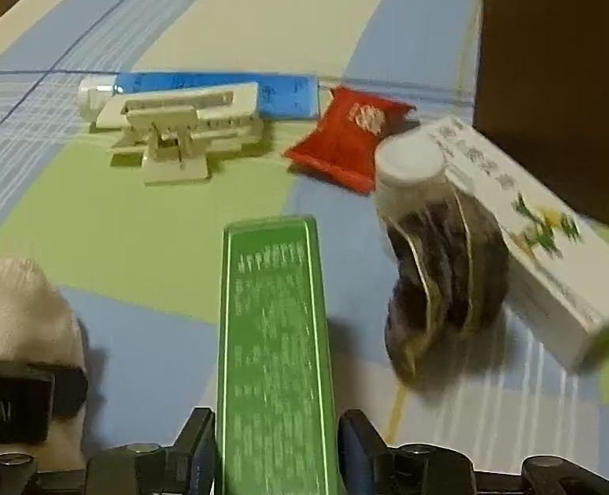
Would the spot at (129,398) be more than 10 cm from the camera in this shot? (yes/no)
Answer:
yes
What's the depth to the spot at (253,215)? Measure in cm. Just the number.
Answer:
27.3
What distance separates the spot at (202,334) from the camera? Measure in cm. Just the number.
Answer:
23.0
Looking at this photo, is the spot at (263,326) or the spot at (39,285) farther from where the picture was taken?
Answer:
spot at (39,285)
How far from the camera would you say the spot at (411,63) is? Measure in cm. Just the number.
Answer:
34.9
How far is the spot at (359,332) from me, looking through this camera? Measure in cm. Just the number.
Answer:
22.5
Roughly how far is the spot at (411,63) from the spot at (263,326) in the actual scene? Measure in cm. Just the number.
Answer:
25.5
